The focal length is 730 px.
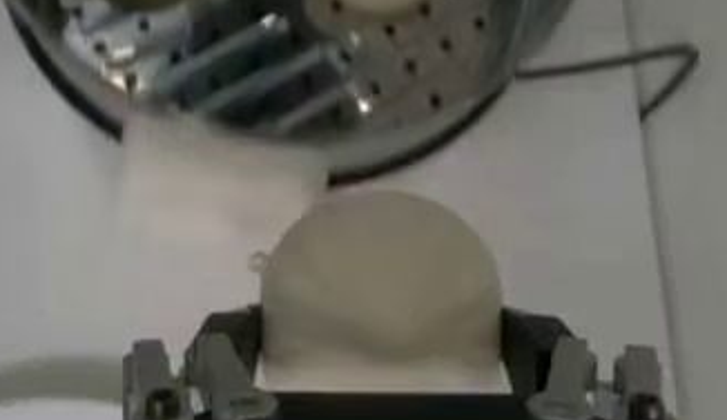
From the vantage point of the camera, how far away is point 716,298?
478mm

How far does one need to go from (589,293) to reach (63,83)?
36.9cm

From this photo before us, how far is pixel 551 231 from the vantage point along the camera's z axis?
1.734ft

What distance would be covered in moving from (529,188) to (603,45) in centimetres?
13.9

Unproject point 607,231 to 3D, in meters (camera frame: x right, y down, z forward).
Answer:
(0.175, 0.014, 0.533)

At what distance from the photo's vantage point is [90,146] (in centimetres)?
48.8

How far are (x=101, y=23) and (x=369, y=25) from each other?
0.139 m

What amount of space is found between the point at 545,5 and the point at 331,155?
125 mm

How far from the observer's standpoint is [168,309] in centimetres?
47.2

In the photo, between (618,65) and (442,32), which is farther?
(618,65)

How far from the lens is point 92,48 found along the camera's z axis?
0.358m

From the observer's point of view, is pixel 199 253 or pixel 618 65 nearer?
pixel 199 253

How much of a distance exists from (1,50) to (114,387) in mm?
244

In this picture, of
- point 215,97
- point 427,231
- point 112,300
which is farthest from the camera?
point 112,300

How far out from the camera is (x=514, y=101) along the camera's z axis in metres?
0.550

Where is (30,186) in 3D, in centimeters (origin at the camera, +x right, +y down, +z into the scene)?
(-22.0, -1.6, 47.5)

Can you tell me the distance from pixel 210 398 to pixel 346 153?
0.162m

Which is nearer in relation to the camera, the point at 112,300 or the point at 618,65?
the point at 112,300

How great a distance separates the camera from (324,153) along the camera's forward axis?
302 millimetres

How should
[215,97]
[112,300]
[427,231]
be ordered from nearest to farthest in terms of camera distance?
[427,231] < [215,97] < [112,300]

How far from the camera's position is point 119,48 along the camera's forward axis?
36.1 centimetres

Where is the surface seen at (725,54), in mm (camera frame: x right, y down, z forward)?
(237, -102, 476)

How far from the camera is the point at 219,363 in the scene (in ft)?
0.576
